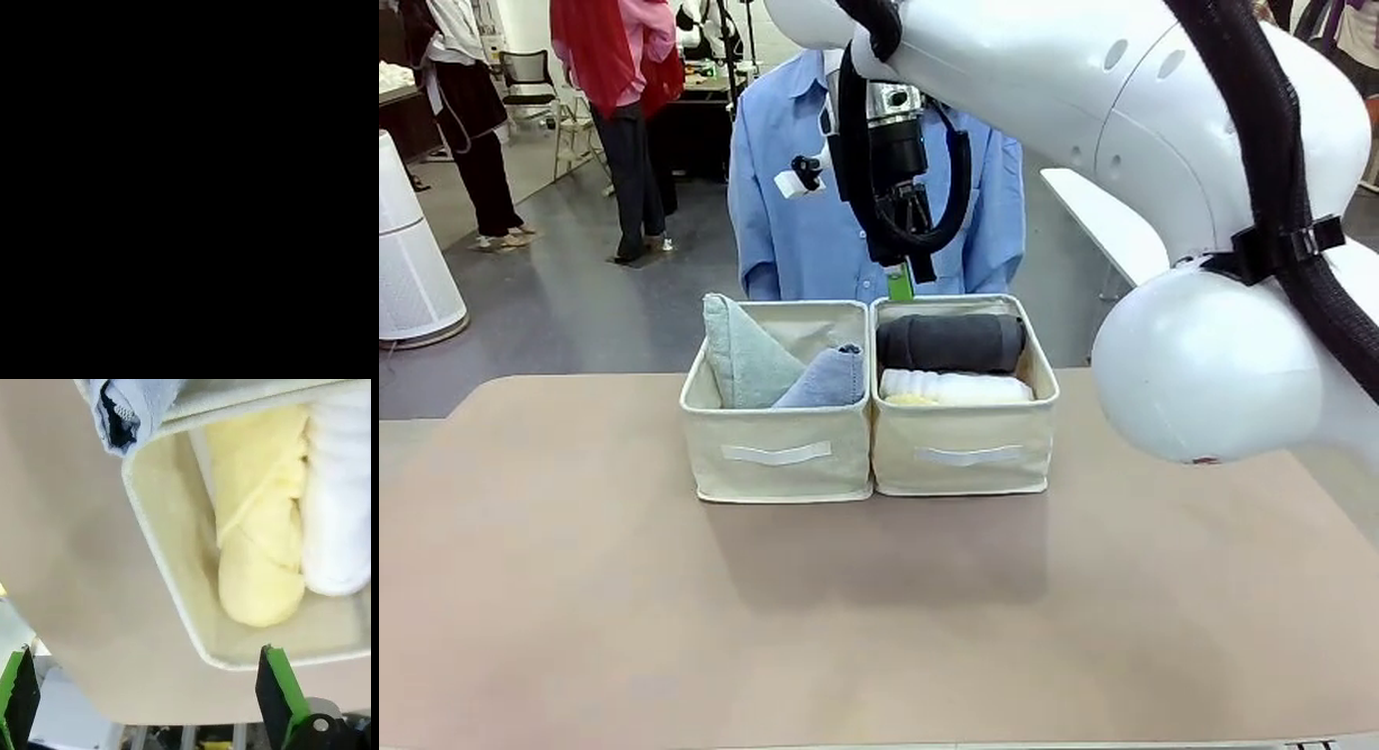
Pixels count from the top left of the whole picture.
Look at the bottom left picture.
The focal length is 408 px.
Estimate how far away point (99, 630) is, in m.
0.564
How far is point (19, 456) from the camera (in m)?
0.418
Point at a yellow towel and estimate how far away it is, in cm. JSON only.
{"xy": [260, 522], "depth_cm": 30.9}
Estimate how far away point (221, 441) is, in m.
0.286
